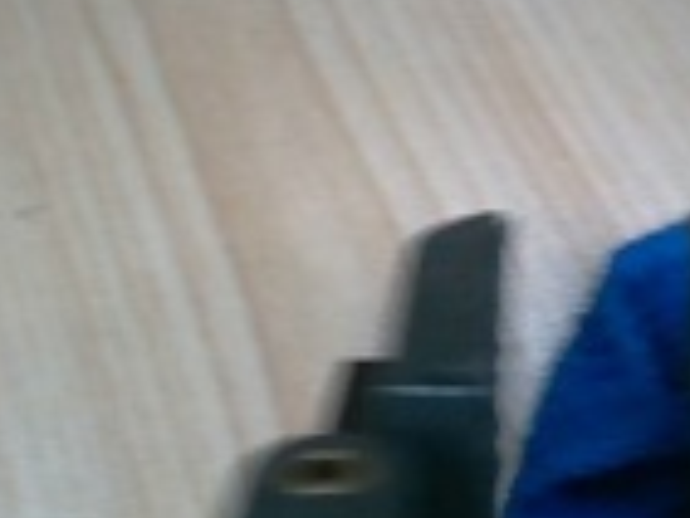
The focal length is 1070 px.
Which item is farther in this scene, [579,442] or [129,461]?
[129,461]

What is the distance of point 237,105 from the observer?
133 mm

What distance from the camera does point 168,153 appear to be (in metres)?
0.13

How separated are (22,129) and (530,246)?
64 mm

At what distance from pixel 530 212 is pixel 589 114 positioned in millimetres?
15

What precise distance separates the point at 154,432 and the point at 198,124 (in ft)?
0.12

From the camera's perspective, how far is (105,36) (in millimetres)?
140

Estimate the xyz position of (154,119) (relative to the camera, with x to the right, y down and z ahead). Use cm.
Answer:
(-2.3, -1.7, 13.4)

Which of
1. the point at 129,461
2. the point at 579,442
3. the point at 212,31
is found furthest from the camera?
the point at 212,31

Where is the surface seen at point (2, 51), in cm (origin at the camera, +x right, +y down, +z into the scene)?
(-4.2, -2.6, 14.1)

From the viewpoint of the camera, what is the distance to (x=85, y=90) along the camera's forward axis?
13.7 cm

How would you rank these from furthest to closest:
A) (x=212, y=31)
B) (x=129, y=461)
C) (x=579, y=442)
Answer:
(x=212, y=31) > (x=129, y=461) > (x=579, y=442)

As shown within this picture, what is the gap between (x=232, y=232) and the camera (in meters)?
0.13

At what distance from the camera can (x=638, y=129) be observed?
0.12m

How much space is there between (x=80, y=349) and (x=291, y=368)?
0.93 inches

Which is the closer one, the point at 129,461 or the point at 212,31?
the point at 129,461

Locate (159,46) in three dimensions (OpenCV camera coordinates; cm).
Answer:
(-2.3, -2.7, 13.8)

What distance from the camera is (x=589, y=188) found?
0.12 m

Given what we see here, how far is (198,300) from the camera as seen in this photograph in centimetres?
12.4

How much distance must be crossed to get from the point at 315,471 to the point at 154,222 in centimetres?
6.4

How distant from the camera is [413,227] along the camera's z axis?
0.405 ft
